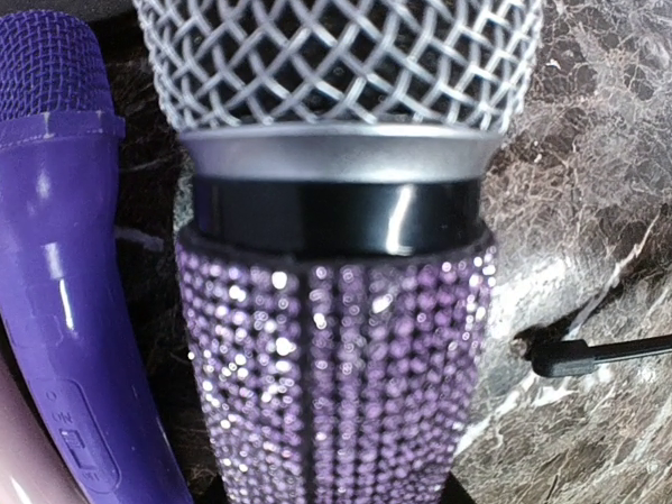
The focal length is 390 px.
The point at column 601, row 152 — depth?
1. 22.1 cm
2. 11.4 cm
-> 2
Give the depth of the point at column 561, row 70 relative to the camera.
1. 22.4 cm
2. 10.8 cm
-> 2
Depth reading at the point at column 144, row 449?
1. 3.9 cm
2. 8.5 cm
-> 2
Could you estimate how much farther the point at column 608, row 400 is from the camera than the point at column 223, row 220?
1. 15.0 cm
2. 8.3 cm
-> 2
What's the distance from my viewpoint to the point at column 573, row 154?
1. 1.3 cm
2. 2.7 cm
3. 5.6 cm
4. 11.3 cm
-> 4
